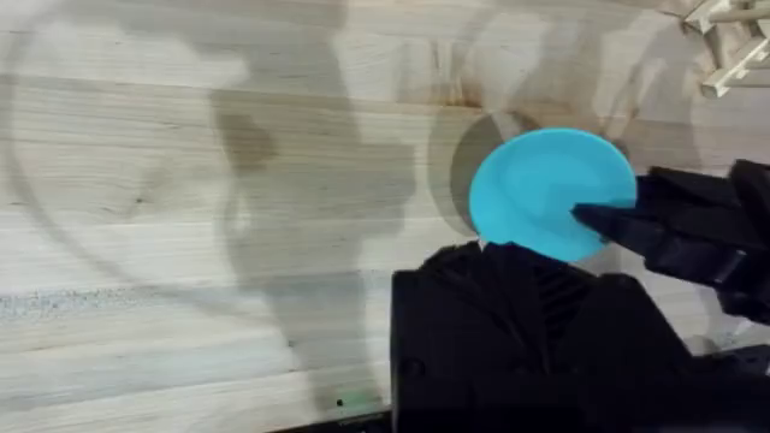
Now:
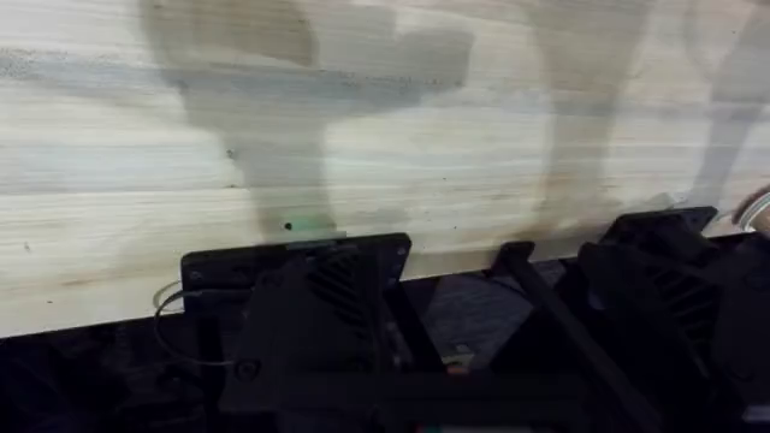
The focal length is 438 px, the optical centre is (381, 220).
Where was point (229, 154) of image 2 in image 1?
[289, 344]
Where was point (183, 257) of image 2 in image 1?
out of view
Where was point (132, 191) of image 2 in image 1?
[212, 383]
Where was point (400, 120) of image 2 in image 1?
hidden
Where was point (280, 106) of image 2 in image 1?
[328, 301]
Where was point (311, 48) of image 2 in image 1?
[349, 256]
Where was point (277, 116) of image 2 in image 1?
[326, 309]
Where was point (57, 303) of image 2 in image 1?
out of view
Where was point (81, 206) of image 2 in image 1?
[172, 399]
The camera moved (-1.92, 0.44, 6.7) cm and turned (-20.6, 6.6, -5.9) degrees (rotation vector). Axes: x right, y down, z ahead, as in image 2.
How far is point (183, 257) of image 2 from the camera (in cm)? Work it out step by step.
Match in image 1: out of view, so can't triangulate
Estimated depth: about 34.1 cm
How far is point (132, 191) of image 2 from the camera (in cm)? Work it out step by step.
Match in image 1: (212, 383)
Lens distortion: small
Without the rotation = (212, 383) rotated by (20.6, -6.6, 5.9) degrees = (155, 202)
Disparity in x = 155 - 132 = 23 px
Pixels from centre = 155 - 381 = -226 px
Depth = (focal length * move right - pixels from centre * move ahead) / disparity = (438 * (-1.92) - (-226) * 6.7) / 23 = (-840.96 - (-1514.2)) / 23 = 673.24 / 23 = 29.3 cm
